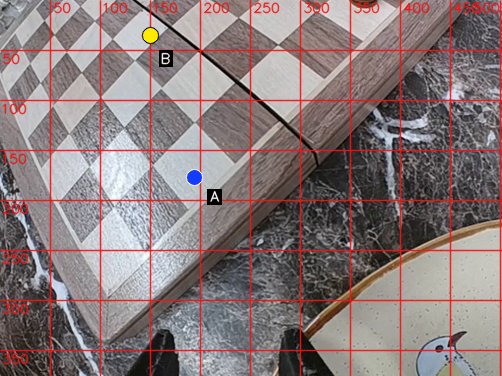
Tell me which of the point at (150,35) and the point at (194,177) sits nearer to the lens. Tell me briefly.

Closer: the point at (194,177)

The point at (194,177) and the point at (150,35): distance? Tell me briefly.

Just about 9.6 cm.

